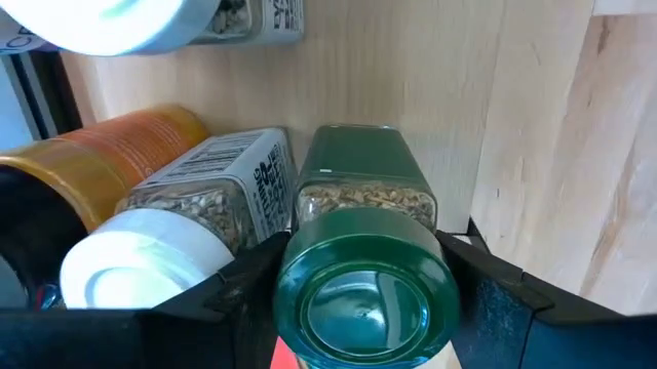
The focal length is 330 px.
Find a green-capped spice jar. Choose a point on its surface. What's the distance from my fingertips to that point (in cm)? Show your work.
Where the fingertips would meet: pixel (361, 245), depth ≈ 11.0 cm
Green-capped spice jar: pixel (365, 298), depth ≈ 7.3 cm
Ahead = object depth - fingertip depth = 7.3 - 11.0 = -3.7 cm
Right of the fingertips ≈ -0.2 cm
Down from the fingertips ≈ 0.6 cm
Straight-line distance = sqrt(ahead^2 + right^2 + down^2) = sqrt((-3.7)^2 + (-0.2)^2 + 0.6^2) = 3.8 cm
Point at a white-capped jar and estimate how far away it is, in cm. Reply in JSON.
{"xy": [99, 27], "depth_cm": 5.7}
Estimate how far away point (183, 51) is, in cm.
16.0
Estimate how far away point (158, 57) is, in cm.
16.3
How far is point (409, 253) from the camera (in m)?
0.071
